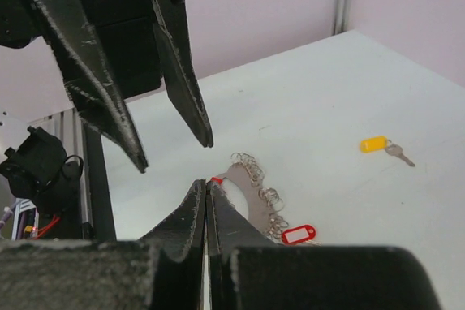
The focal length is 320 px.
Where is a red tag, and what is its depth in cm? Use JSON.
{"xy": [299, 234], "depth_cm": 43.9}
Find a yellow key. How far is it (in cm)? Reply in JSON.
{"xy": [375, 144], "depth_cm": 52.7}
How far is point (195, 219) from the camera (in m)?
0.096
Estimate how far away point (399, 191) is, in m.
0.466
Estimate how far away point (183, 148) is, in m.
0.610
